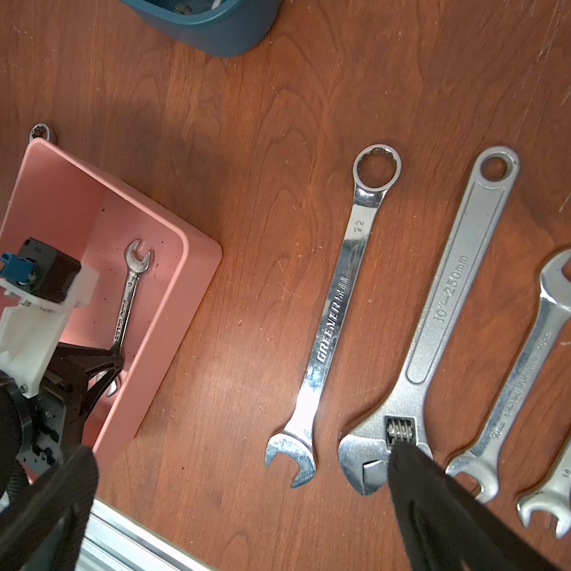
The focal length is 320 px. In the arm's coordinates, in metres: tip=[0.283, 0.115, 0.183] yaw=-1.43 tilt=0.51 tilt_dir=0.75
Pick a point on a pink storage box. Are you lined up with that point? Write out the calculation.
Pink storage box: at (198, 259)
Spot straight below the gripper: (317, 343)
Gap right in the image ≈ -0.081 m
Gap up in the image ≈ 0.061 m
Image right, in the arm's axes = (cos(yaw), sin(yaw)) = (cos(-1.43), sin(-1.43)) = (0.140, -0.990)
Image up, in the arm's axes = (-sin(yaw), cos(yaw)) = (0.990, 0.140)
Move = gap right × image right + gap up × image up = -0.081 × (0.140, -0.990) + 0.061 × (0.990, 0.140) = (0.049, 0.089) m
New position = tip + move = (0.283, 0.115) + (0.049, 0.089) = (0.332, 0.204) m
Length of the move = √(0.049² + 0.089²) = 0.102 m
Lined up (within 0.02 m)? 0.102 ≥ 0.02, so no
